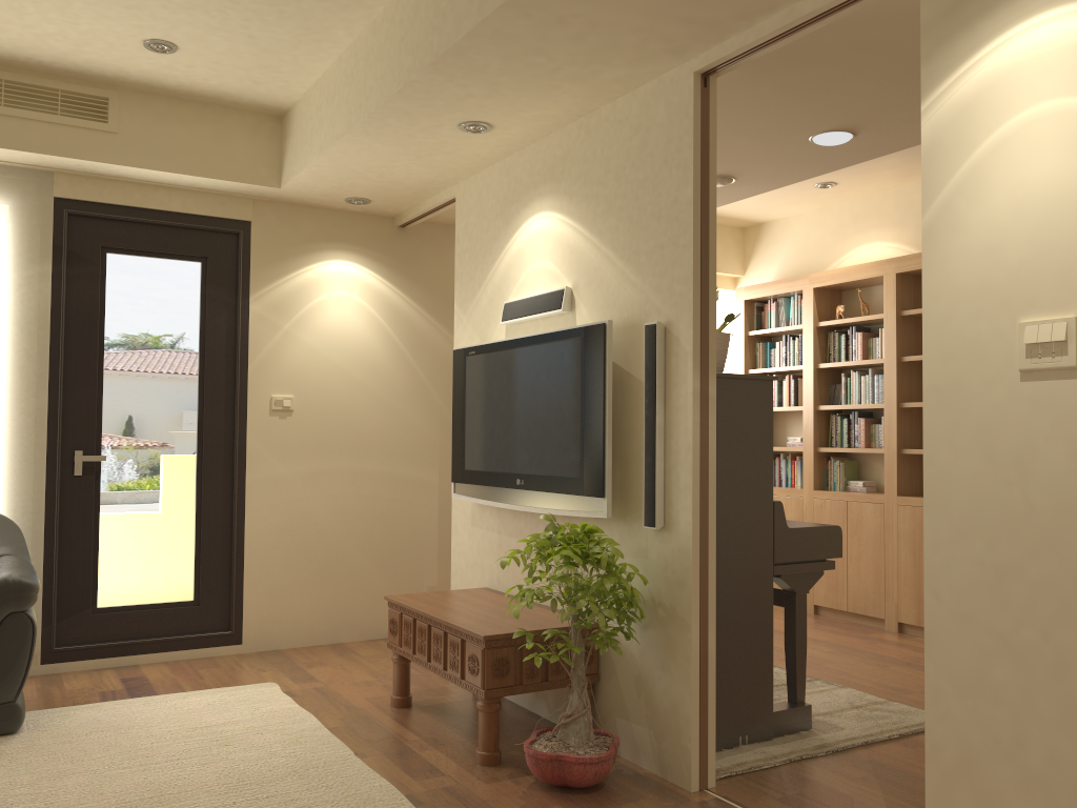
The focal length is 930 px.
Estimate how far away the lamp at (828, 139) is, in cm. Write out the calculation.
Endpoints: (809, 137), (853, 137)
Physical span: about 19.5 cm
Apparent span = 853 - 809 = 44 px
Depth = focal length * physical span / apparent span = 930 * 19.5 / 44 = 412.2 cm
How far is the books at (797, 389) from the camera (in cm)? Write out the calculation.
Endpoints: (796, 375), (797, 406)
Physical span: about 23.7 cm
Apparent span = sqrt((797 - 796)^2 + (406 - 375)^2) = 31 px
Depth = focal length * physical span / apparent span = 930 * 23.7 / 31 = 711.0 cm
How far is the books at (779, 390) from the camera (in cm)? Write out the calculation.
Endpoints: (781, 376), (781, 407)
Physical span: about 23.8 cm
Apparent span = 407 - 376 = 31 px
Depth = focal length * physical span / apparent span = 930 * 23.8 / 31 = 714.0 cm
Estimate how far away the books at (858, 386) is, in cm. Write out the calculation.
Endpoints: (859, 371), (859, 404)
Physical span: about 23.1 cm
Apparent span = 404 - 371 = 33 px
Depth = focal length * physical span / apparent span = 930 * 23.1 / 33 = 651.0 cm
